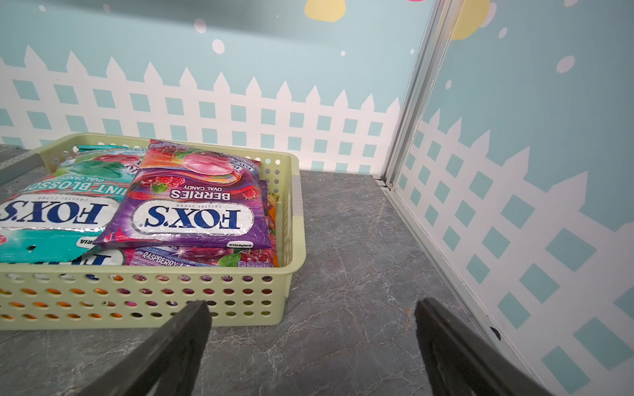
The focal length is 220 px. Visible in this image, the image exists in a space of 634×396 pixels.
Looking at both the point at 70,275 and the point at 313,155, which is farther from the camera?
the point at 313,155

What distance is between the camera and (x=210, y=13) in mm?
381

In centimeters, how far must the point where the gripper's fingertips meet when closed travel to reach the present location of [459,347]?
5.3

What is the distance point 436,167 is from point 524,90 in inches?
6.70

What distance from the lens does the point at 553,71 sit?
247 millimetres

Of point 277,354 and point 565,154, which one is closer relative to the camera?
point 277,354

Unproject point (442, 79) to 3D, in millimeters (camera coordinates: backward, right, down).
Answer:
(-422, 249, -200)

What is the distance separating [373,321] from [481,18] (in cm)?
44.2

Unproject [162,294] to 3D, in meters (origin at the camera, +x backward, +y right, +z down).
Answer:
(-0.173, -0.117, 0.075)

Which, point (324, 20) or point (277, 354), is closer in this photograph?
point (277, 354)

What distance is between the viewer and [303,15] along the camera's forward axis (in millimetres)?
400

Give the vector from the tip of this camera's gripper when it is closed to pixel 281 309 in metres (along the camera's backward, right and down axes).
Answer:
(-0.104, -0.028, 0.048)

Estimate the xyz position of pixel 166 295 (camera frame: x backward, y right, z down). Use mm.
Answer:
(-175, -115, 76)

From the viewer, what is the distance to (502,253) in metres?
0.296

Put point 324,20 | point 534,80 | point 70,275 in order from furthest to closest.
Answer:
point 324,20, point 534,80, point 70,275

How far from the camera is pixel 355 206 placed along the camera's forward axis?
1.320 ft

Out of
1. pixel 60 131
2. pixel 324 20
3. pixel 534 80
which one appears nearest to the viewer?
pixel 534 80

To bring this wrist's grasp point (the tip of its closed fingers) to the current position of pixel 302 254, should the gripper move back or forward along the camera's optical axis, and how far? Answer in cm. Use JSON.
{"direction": "forward", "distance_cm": 8.6}

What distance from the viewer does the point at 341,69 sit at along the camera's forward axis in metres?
0.452

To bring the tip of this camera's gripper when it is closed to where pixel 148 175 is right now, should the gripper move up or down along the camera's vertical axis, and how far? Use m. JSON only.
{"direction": "up", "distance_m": 0.066}

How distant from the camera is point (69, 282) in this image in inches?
6.26

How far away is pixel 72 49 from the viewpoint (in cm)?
37.9

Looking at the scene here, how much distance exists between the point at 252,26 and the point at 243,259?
1.263 feet

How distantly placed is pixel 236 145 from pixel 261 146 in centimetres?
5.4

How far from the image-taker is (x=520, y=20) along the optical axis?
28.5 cm

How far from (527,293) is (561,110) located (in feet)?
0.649

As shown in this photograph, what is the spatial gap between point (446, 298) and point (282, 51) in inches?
17.95
